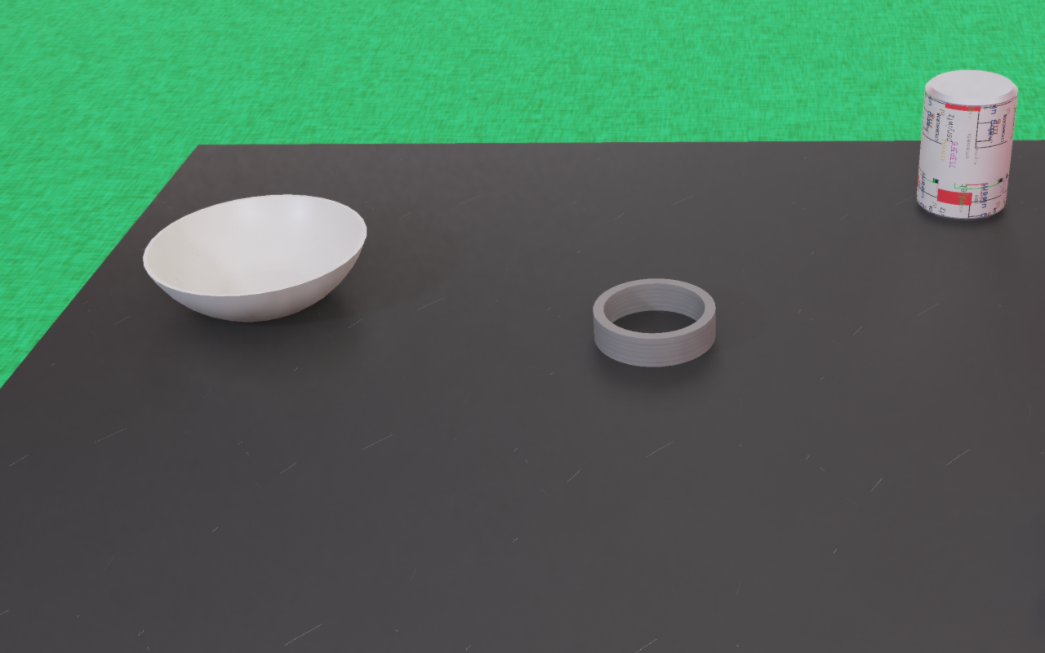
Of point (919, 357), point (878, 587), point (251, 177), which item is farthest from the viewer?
point (251, 177)

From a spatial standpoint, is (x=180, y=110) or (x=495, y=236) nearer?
(x=495, y=236)

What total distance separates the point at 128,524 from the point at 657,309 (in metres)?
0.433

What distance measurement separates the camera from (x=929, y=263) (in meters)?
1.182

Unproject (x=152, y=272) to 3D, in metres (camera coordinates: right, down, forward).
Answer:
(-0.291, -0.043, 1.150)

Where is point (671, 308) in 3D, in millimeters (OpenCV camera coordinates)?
(116, -14, 1139)

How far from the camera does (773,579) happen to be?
2.823 ft

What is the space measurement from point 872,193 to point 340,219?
0.468 m

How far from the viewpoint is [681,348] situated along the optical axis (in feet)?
3.502

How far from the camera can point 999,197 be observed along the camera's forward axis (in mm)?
1236

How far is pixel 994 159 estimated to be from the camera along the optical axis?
1.212 meters

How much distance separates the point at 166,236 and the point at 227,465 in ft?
0.941

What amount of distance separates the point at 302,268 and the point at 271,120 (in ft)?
8.529

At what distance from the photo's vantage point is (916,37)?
13.027 feet

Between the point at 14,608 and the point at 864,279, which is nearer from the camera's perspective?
the point at 14,608

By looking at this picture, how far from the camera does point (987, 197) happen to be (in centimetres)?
122.8

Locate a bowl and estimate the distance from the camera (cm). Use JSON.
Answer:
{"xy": [256, 255], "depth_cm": 124.7}

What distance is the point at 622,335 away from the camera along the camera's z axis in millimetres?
1068
